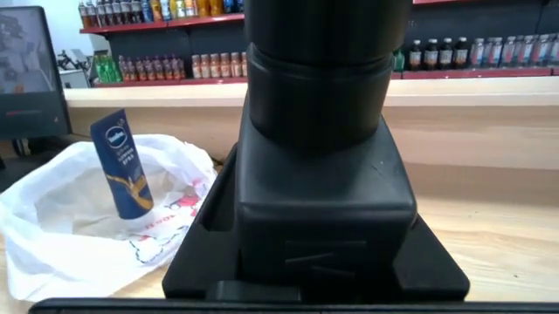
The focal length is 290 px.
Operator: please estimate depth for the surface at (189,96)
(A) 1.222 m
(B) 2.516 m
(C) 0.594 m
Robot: (C)
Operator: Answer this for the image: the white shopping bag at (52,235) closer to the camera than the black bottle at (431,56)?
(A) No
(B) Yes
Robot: (B)
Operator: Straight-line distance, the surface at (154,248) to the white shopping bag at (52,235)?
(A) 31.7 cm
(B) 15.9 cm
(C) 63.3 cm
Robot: (B)
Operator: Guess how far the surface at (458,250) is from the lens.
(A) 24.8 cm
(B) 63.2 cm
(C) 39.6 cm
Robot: (C)
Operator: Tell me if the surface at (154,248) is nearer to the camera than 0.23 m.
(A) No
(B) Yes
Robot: (A)
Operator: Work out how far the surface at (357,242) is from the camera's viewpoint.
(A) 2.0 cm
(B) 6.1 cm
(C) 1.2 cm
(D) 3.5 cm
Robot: (B)
